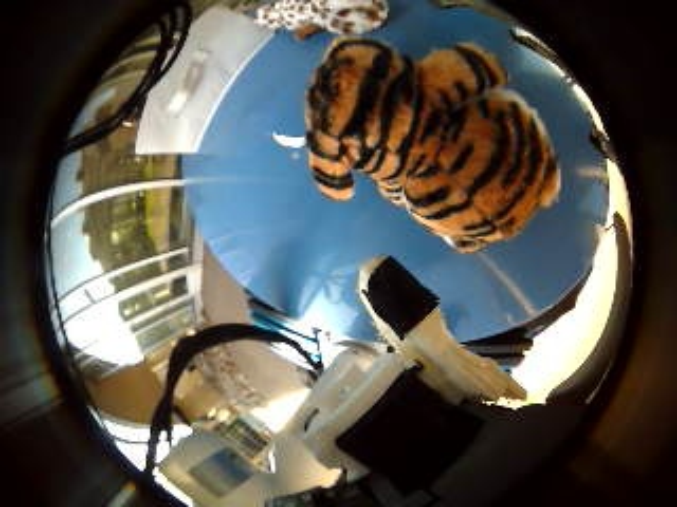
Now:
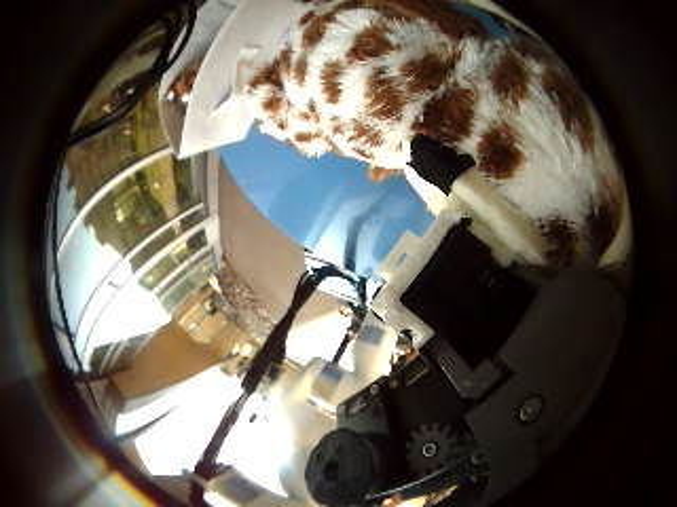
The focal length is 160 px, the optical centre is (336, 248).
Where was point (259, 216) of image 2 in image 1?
hidden
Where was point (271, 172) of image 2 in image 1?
[207, 180]
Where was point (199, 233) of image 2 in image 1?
[181, 278]
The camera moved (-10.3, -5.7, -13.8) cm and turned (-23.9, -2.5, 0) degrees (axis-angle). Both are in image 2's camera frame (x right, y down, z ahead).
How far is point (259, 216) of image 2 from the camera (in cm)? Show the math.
Match in image 1: hidden, so can't triangulate
Depth ≈ 177.8 cm
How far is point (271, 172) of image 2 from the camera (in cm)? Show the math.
Match in image 1: (207, 180)
Lens distortion: too large to triangulate
Depth ≈ 32.1 cm
